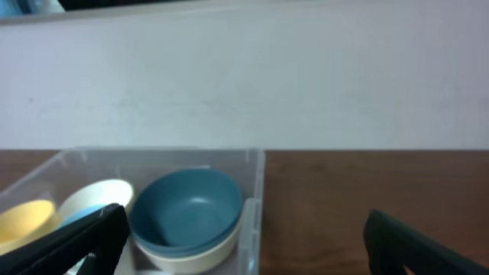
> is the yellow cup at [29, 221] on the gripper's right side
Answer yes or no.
no
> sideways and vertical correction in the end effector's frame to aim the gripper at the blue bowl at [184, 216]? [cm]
left: 10.3 cm, down: 23.7 cm
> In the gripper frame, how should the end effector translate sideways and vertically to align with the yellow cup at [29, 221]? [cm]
left: 28.5 cm, down: 16.7 cm
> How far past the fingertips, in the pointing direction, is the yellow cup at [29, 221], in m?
0.177 m
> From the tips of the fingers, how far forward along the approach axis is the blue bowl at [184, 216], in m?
0.265 m
